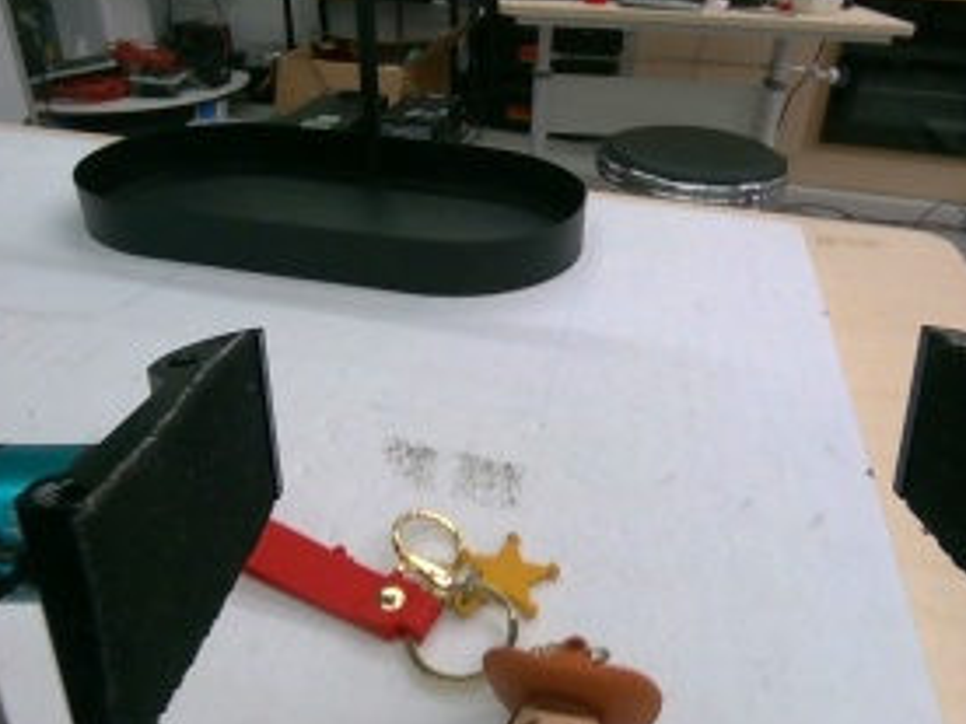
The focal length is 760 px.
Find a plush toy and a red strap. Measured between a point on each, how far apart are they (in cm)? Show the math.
Plush toy: at (582, 701), depth ≈ 16.2 cm
Red strap: at (302, 568), depth ≈ 21.6 cm
Difference in the image plane ≈ 7.5 cm
Depth difference = 21.6 - 16.2 = 5.4 cm
Distance = sqrt(difference in the image plane^2 + depth difference^2) = sqrt(7.5^2 + 5.4^2) = 9.2 cm
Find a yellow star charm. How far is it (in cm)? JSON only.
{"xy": [509, 575], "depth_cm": 22.0}
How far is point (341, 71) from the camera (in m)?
2.573
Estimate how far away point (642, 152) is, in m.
1.260
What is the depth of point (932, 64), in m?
2.344
